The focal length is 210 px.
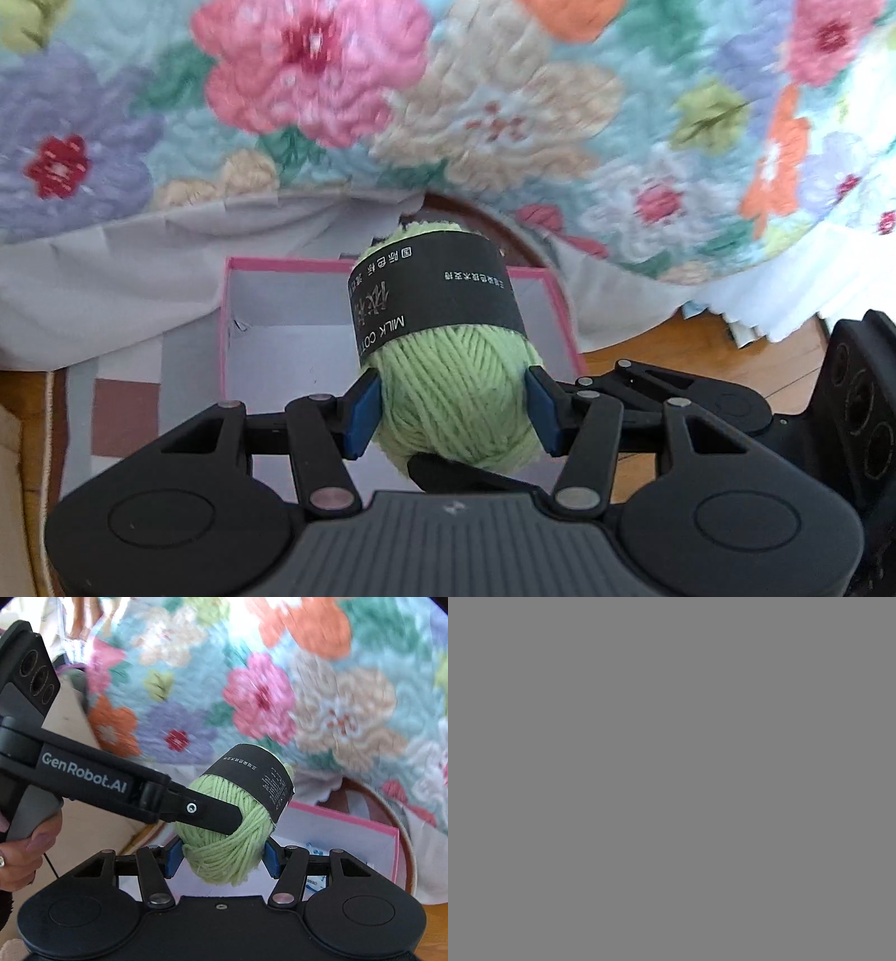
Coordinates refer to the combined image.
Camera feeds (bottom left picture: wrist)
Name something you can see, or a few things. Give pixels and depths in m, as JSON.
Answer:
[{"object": "box", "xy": [350, 835], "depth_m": 0.264}]

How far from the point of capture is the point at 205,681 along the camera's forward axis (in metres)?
0.324

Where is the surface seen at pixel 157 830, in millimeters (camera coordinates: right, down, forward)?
(-148, 89, 460)

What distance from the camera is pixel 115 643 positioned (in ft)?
1.018

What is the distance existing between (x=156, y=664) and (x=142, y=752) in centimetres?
18.4

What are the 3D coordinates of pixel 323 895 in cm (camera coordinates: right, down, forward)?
(3.3, 3.4, 5.6)

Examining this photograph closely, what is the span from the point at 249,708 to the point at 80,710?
29.8 cm

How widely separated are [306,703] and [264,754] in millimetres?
127

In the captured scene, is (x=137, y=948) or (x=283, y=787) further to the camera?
(x=283, y=787)

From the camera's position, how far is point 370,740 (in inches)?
7.31

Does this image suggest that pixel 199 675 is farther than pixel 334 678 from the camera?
Yes

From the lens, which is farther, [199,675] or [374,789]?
[199,675]

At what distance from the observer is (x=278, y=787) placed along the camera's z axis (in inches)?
5.54

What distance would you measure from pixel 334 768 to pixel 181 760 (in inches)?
10.95

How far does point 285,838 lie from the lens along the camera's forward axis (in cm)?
36.5

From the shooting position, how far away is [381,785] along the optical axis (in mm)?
222

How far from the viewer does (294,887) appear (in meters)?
0.063

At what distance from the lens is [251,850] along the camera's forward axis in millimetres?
119
